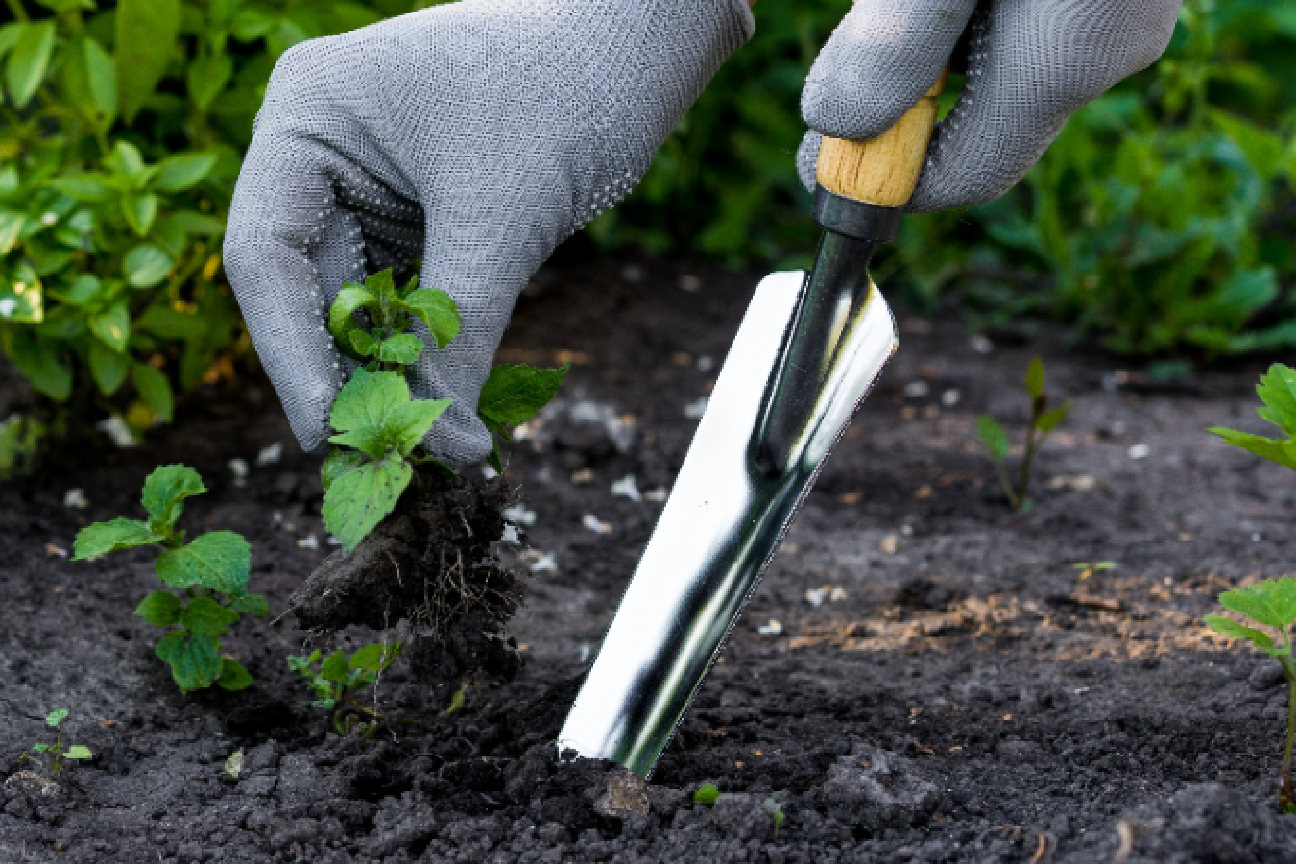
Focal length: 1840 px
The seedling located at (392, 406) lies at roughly 60.0 cm from the camera.
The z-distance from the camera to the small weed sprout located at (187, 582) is 65.4 cm.
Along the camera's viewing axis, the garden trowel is 68.8 cm out.
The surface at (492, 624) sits 65.0 cm from the camera.
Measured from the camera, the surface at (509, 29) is 68.1 cm away.
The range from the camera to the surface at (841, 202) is 65.9 cm.
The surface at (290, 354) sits 64.7 cm from the camera.
